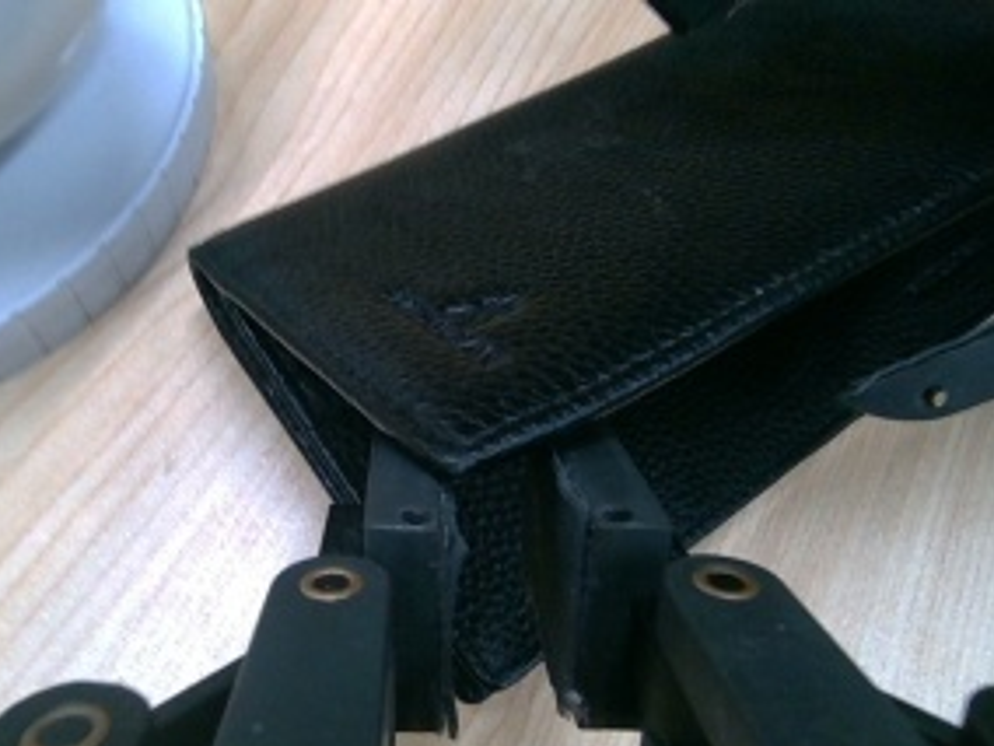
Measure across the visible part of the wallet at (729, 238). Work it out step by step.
Physical span ≈ 8.6 cm
Edges: (613, 61), (849, 421)
Span in pixels = √((849 - 613)² + (421 - 61)²) = 430 px
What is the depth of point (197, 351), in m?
0.152
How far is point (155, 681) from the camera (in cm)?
12.8
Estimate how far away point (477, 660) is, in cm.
11.2
